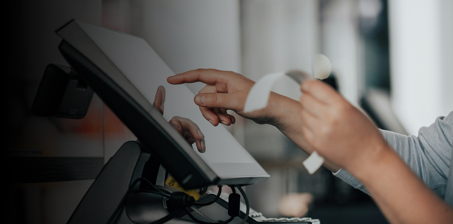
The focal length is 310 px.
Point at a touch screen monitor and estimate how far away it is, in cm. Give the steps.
Pixel: (136, 99)
Edge pixels: (67, 23), (253, 183)
Apparent size = √((253 − 67)² + (183 − 23)²) = 245 px
Real size ≈ 30.8 cm
Depth = focal length × real size / apparent size = 310 × 30.8 / 245 = 39.0 cm
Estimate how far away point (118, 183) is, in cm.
39.9
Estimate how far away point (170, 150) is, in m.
0.38
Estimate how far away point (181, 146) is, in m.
0.37
